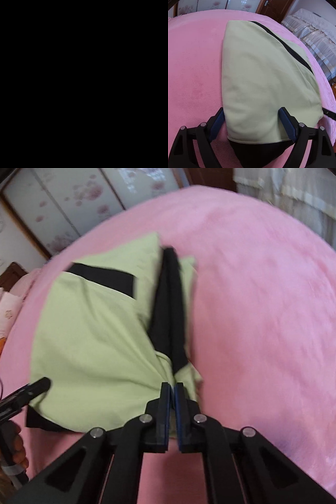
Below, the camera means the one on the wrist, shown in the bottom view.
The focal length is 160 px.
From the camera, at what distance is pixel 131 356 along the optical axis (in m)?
0.133

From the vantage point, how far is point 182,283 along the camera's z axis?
182 millimetres

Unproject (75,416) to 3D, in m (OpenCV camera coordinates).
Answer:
(-0.096, 0.081, 0.127)

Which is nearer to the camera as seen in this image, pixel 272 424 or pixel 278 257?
pixel 272 424

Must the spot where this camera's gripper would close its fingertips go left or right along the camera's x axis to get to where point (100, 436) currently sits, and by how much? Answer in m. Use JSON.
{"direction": "left", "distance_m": 0.036}

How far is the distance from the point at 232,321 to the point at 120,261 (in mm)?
171

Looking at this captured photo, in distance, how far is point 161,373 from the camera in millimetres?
123

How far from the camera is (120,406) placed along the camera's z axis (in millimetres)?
121

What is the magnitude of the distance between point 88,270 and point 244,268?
9.19 inches

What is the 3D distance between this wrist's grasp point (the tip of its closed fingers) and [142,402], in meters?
0.028

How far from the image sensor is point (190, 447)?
0.195 ft

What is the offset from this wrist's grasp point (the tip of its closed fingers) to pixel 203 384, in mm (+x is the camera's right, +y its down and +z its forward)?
(26, -3, 3)

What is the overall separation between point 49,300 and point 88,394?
0.658 ft

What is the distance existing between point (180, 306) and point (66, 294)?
18.2cm

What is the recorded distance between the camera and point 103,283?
0.186 m

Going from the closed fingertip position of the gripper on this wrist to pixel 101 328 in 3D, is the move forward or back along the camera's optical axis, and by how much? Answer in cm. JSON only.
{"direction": "forward", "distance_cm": 2.6}

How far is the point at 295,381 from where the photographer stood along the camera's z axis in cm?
9.8

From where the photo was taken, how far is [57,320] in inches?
7.30

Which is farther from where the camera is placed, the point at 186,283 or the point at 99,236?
the point at 99,236

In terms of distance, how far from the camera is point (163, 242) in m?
0.302

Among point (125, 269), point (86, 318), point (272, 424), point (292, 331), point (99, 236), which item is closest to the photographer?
point (272, 424)

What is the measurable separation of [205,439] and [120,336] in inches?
4.42

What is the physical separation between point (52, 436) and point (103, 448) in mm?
185

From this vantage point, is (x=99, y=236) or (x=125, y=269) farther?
(x=99, y=236)

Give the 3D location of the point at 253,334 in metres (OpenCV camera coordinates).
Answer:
(0.080, -0.003, 0.133)

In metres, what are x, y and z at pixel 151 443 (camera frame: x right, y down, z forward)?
(-0.008, 0.049, 0.060)

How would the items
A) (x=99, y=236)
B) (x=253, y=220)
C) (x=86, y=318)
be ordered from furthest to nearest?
1. (x=99, y=236)
2. (x=253, y=220)
3. (x=86, y=318)
